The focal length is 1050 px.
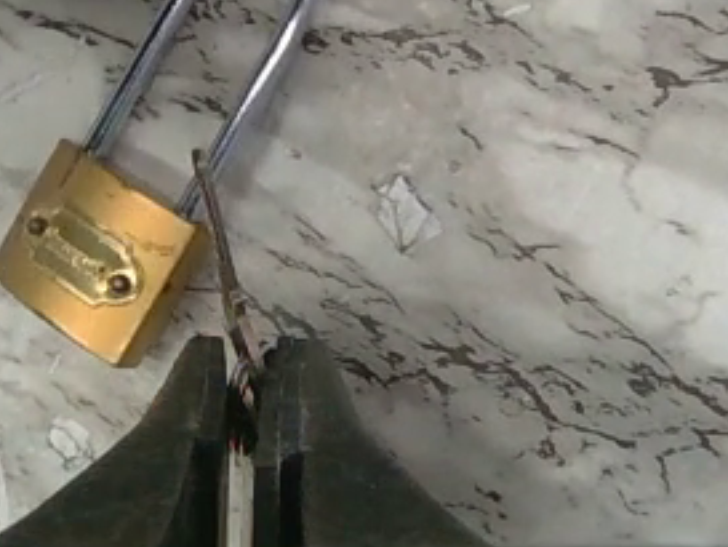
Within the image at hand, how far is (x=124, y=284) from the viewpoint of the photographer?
163 mm

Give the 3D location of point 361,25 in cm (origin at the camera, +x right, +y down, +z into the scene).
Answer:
(-0.1, -3.9, 16.5)

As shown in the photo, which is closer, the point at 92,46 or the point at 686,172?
the point at 686,172

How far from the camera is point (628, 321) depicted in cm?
15.5

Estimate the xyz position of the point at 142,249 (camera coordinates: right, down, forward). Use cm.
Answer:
(-3.5, -0.4, 16.2)

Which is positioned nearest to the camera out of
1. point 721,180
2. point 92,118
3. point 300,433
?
point 300,433

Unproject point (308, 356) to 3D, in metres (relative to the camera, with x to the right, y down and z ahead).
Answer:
(-0.007, 0.011, 0.137)

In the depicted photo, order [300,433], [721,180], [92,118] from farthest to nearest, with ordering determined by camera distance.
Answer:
[92,118] > [721,180] > [300,433]

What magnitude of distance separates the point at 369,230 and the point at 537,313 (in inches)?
1.12

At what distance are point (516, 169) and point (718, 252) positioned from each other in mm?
31

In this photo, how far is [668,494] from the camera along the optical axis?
0.153 metres

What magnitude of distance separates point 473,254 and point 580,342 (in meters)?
0.020

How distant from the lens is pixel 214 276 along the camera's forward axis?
17.0 centimetres

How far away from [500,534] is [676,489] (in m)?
0.026

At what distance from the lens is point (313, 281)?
166 millimetres

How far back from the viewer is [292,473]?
0.314 feet

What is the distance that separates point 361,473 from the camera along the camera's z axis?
96mm

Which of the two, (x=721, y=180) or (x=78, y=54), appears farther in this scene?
(x=78, y=54)

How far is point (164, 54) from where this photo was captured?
0.173 meters

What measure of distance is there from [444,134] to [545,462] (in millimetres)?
51

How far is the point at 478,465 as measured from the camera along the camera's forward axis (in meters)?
0.160

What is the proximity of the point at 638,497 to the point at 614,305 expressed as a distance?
0.028 meters

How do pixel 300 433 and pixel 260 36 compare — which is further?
pixel 260 36
